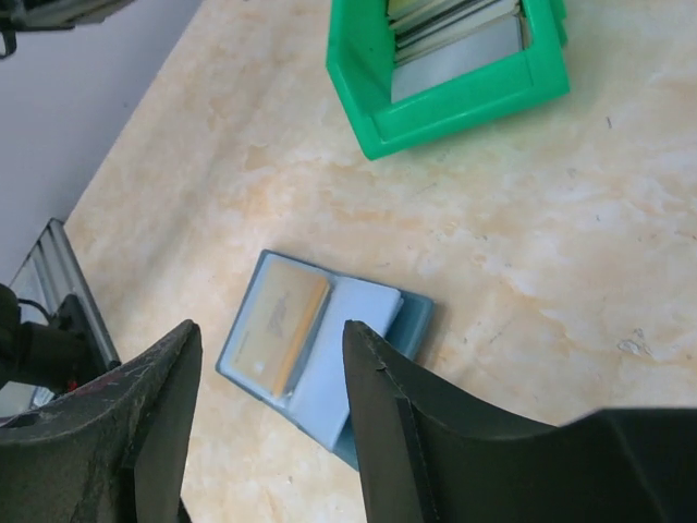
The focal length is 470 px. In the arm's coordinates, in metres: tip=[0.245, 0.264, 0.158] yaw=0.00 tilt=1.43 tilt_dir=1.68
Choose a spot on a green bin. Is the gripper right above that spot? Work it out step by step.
Green bin: pixel (525, 78)
Going straight down, the gripper lands at: (450, 412)
Gap right in the image ≈ 0.087 m
Gap up in the image ≈ 0.151 m
Image right, in the arm's axes = (cos(yaw), sin(yaw)) = (cos(0.00), sin(0.00)) = (1.000, 0.000)
Image up, in the arm's axes = (-sin(yaw), cos(yaw)) = (0.000, 1.000)
Move = gap right × image right + gap up × image up = 0.087 × (1.000, 0.000) + 0.151 × (0.000, 1.000) = (0.087, 0.151) m
New position = tip + move = (0.245, 0.264) + (0.087, 0.151) = (0.332, 0.415) m
Length of the move = √(0.087² + 0.151²) = 0.174 m
Lined up (within 0.02 m)? 0.174 ≥ 0.02, so no
